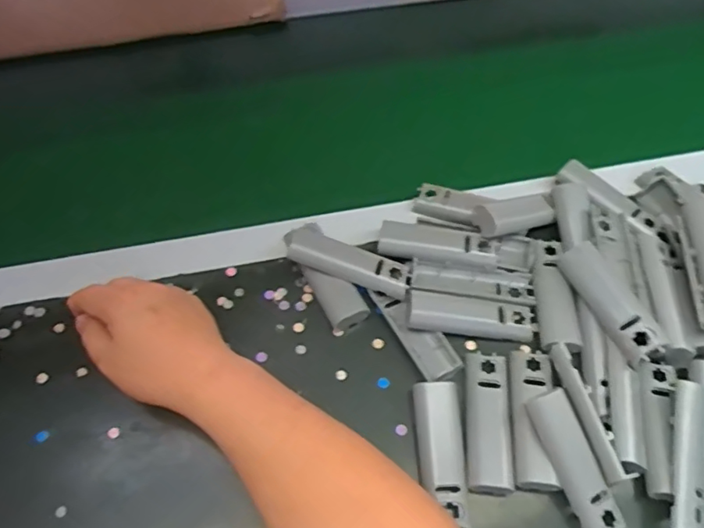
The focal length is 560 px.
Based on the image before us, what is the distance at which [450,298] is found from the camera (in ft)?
1.53

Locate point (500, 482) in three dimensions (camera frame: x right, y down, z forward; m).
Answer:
(0.105, 0.154, 0.395)

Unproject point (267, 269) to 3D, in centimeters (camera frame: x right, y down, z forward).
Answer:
(-7.5, 0.4, 49.6)

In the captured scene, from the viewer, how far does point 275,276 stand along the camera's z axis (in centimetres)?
49.1

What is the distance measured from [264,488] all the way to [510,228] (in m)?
0.29

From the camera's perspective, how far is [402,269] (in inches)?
18.69

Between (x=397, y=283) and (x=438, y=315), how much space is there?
42 millimetres

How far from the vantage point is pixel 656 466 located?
0.41 meters

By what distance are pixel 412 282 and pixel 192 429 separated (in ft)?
0.69

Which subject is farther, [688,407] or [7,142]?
[7,142]

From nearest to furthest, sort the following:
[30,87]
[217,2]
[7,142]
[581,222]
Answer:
1. [581,222]
2. [30,87]
3. [7,142]
4. [217,2]

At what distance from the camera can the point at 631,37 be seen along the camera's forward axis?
1002 mm

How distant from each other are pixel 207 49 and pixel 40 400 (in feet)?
1.47

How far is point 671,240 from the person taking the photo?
49.6cm

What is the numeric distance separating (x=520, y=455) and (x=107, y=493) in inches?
11.76

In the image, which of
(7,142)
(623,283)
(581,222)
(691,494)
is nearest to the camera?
(691,494)

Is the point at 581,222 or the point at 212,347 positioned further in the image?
the point at 581,222

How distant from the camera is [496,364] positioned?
0.44m

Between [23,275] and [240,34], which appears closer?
[23,275]

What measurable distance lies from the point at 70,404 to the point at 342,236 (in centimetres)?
25.7

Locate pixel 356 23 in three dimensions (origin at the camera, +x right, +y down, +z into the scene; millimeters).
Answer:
(6, -312, 727)

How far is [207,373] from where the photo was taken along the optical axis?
1.258 ft

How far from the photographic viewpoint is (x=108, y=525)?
392 mm
